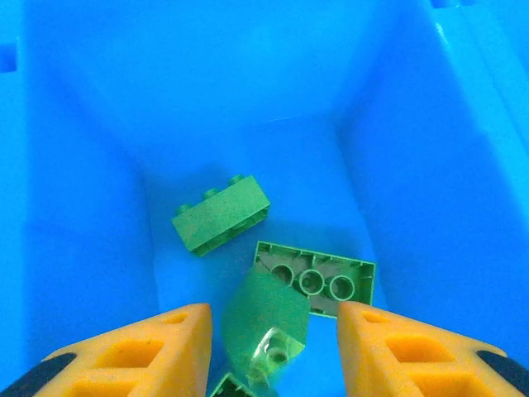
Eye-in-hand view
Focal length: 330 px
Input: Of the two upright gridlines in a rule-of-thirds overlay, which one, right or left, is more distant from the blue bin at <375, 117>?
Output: Left.
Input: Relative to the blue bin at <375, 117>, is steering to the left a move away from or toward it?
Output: Away from.
